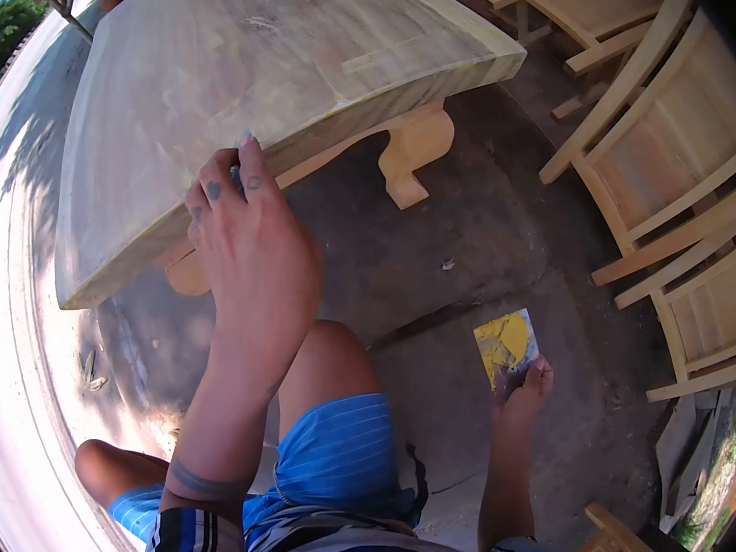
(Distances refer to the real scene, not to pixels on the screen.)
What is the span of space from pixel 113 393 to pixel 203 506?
1.072m

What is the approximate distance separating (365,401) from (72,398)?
1.378 m

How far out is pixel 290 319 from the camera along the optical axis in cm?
16.9

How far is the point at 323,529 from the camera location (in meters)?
0.245

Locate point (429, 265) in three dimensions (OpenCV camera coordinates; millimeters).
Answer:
(145, -26, 702)

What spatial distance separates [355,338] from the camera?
1.416ft

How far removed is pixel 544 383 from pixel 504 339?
0.281 ft

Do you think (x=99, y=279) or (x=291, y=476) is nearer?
(x=99, y=279)

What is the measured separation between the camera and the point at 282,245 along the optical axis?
0.160m

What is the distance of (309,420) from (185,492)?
0.210 meters

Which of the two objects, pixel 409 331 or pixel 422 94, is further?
pixel 409 331

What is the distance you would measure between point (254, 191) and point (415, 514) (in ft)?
1.681

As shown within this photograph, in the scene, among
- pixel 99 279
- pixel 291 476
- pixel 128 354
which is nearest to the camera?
pixel 99 279

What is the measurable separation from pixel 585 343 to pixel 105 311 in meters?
1.447

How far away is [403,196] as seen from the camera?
65.3cm

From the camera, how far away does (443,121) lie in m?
0.423

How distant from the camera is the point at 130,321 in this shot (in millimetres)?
696

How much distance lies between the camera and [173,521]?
146mm

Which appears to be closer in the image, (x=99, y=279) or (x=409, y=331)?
(x=99, y=279)

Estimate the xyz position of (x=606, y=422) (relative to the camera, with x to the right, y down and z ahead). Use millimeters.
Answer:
(792, 446, 655)

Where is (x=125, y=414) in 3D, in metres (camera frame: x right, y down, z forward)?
(-0.900, 0.521, 0.770)

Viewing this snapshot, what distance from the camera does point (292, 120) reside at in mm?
241

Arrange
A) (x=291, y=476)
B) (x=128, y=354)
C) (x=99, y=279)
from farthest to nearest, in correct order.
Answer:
(x=128, y=354)
(x=291, y=476)
(x=99, y=279)
